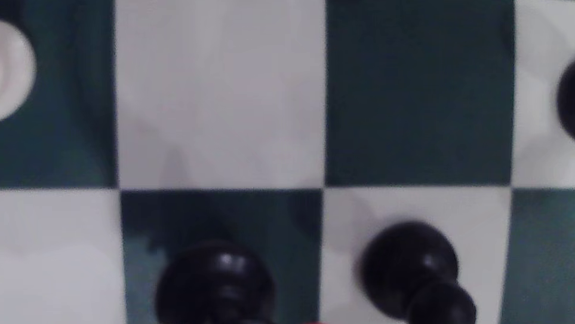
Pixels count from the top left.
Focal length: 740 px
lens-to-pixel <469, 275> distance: 5.6in
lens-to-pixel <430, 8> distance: 5.2in
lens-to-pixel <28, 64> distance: 5.0in
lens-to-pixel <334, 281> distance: 5.5in
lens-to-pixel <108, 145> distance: 5.2in
